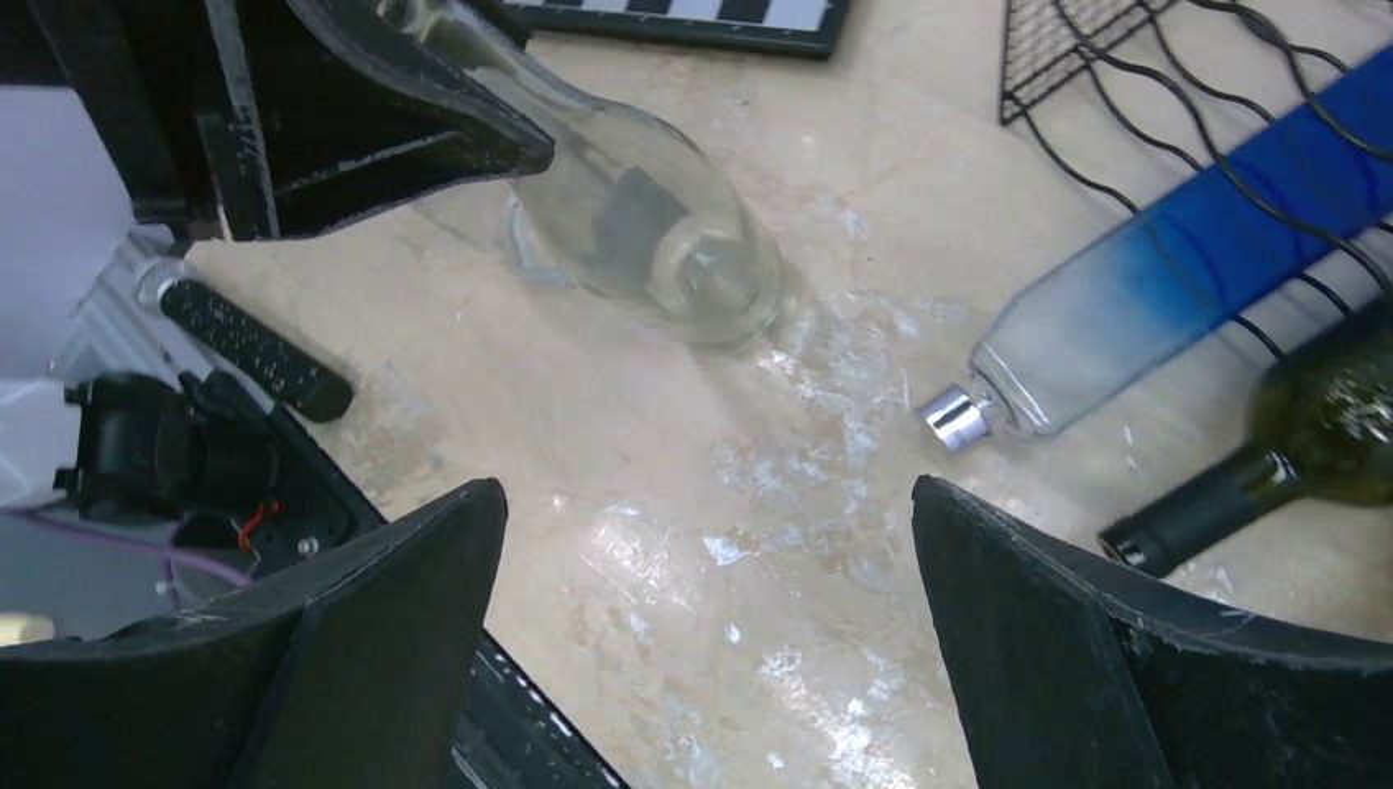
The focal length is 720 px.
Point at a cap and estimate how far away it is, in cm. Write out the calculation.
Position in the image: (955, 418)
Edges: (938, 395), (973, 442)
Span in the image = √((973 - 938)² + (442 - 395)²) = 59 px
True span ≈ 2.7 cm
Distance = focal length × true span / span in the image = 720 × 2.7 / 59 = 32.9 cm
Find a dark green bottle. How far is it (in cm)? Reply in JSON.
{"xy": [1313, 452], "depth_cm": 28.5}
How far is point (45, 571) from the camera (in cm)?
59.6
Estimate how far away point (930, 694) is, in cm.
37.2
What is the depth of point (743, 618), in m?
0.410
